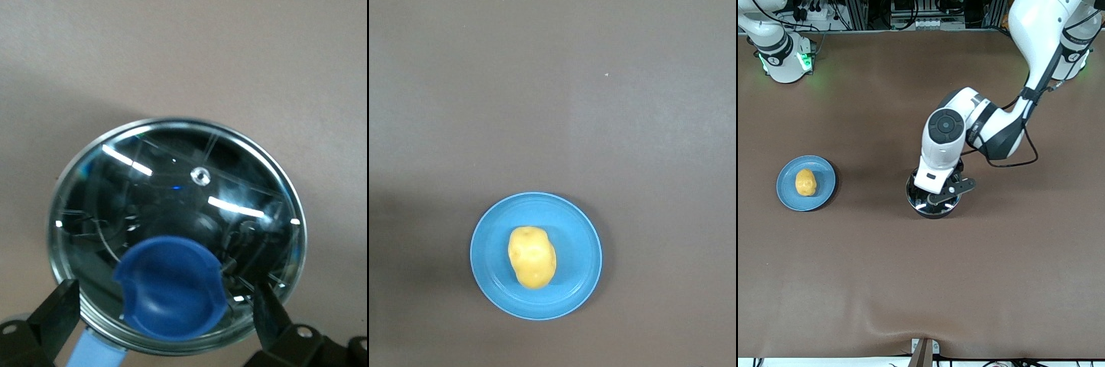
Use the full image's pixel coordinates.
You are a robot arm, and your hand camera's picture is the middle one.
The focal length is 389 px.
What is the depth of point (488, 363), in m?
0.65
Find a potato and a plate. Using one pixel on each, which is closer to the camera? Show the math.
Potato: pixel (531, 257), depth ≈ 53.9 cm
Plate: pixel (577, 283), depth ≈ 59.9 cm
Comparison: 53.9 < 59.9
Closer to the camera: potato
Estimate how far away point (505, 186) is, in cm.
58.3
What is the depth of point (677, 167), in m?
0.57
